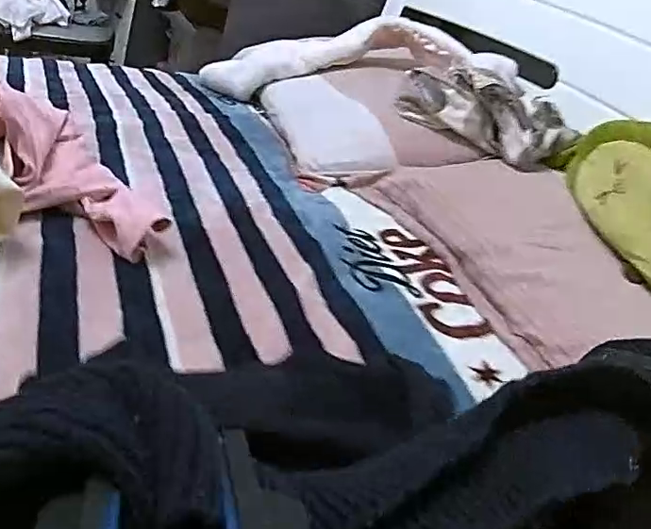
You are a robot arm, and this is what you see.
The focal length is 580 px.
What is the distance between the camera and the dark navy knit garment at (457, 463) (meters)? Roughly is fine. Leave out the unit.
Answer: 0.17
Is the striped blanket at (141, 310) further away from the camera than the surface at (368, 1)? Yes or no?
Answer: No.
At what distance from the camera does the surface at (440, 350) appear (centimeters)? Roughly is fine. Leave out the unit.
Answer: 55
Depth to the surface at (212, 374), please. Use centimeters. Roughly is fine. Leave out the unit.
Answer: 40
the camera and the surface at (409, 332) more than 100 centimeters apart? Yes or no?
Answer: No.
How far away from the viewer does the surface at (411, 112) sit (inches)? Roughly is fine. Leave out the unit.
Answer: 36
